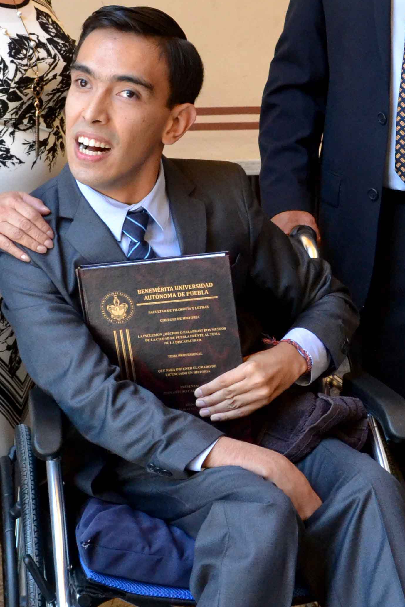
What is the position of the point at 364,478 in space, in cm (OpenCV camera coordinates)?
(26, 28, 193)

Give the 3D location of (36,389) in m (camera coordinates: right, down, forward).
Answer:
(-0.28, 0.14, 2.07)

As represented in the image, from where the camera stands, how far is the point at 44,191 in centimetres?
211

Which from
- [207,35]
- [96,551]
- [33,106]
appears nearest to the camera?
[96,551]

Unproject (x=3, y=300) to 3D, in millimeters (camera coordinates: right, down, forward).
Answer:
(-341, -6, 2113)

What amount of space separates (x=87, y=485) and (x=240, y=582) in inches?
15.2

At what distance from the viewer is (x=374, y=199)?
244 cm

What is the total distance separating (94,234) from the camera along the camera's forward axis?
6.77 feet

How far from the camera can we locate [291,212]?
2.53m

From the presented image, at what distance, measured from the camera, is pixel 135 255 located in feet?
6.90

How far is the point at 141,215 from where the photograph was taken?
2.12m

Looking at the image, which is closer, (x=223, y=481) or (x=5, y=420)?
(x=223, y=481)

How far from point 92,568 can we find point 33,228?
0.56 metres

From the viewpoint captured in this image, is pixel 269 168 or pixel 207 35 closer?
pixel 269 168

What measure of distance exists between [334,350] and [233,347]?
0.23 m

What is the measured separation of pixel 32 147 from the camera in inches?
89.7

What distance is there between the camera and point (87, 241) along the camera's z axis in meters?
2.06

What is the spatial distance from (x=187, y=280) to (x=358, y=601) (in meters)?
0.58

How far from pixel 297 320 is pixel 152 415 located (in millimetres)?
429

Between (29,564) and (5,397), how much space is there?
17.9 inches

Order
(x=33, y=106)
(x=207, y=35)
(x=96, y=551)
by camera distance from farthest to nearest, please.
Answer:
1. (x=207, y=35)
2. (x=33, y=106)
3. (x=96, y=551)

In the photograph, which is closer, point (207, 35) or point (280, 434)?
point (280, 434)

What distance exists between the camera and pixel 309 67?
256cm
